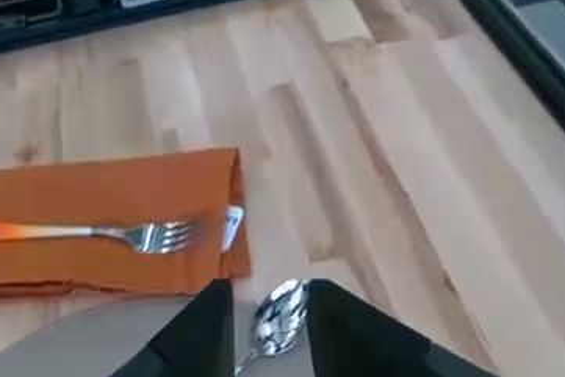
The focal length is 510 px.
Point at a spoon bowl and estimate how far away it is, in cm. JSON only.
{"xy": [276, 313], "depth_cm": 34.3}
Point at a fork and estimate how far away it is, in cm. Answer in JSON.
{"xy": [93, 233], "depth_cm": 37.8}
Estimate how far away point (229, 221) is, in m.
0.37
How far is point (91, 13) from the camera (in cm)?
52.4
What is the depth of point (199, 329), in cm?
7.9
